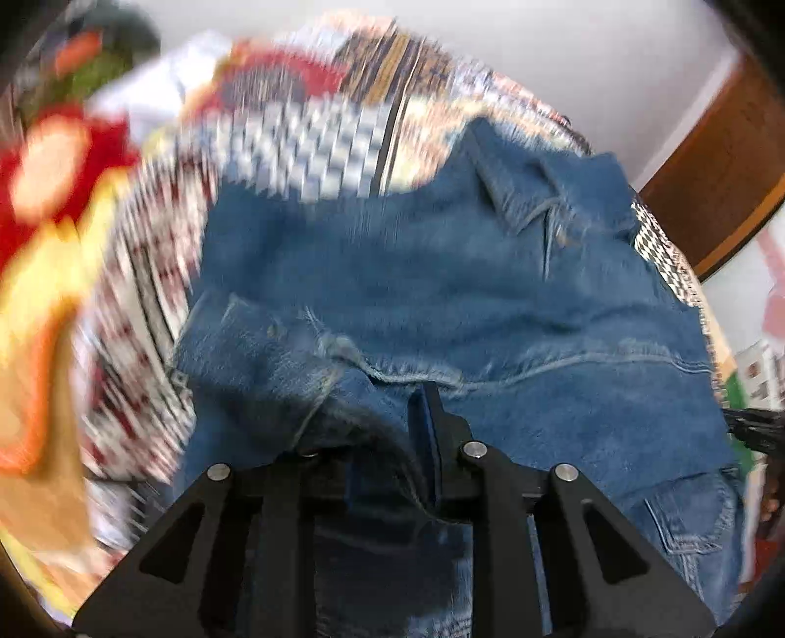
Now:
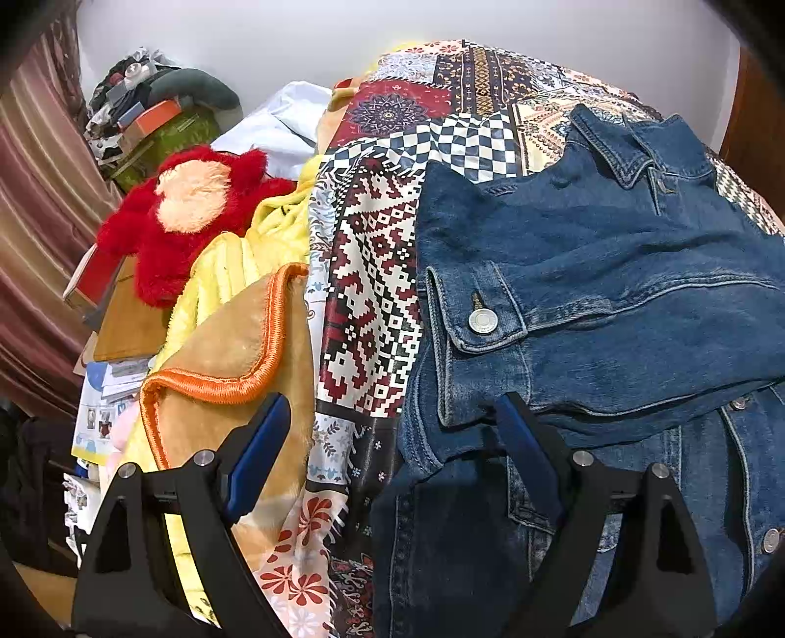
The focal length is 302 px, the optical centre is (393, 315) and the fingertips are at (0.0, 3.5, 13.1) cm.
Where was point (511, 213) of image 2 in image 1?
[331, 248]
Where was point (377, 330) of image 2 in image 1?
[151, 382]
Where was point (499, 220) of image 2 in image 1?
[310, 256]
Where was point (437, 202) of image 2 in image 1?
[219, 230]
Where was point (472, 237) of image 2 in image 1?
[263, 277]
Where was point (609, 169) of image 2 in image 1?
[493, 204]
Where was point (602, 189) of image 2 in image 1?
[475, 228]
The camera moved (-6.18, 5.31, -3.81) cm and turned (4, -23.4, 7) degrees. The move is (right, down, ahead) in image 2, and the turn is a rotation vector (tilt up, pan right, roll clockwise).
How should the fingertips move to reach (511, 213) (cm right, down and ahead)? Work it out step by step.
Same point in image 1: (331, 248)
Lens distortion: too large to triangulate
Depth ~ 22.1 cm
Right of the camera ~ 9.5 cm
Down from the camera ~ -8.2 cm
Offset = (right, down, depth) - fingertips = (9.5, -8.2, 22.1) - (0.0, 3.5, 13.1) = (9.5, -11.7, 9.0) cm
If I closed now, would that point be between the fingertips? no
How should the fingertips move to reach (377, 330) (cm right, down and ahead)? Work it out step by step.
Same point in image 1: (151, 382)
Lens distortion: too large to triangulate
Depth ~ 21.1 cm
Right of the camera = (x - centre x) * depth / focal length = (377 - 393) * 21.1 / 302 = -1.1 cm
Down from the camera = (y - centre y) * depth / focal length = (330 - 315) * 21.1 / 302 = 1.0 cm
Offset = (right, down, depth) - fingertips = (-1.1, 1.0, 21.1) - (0.0, 3.5, 13.1) = (-1.1, -2.5, 8.0) cm
If I closed now, would that point be between the fingertips? no
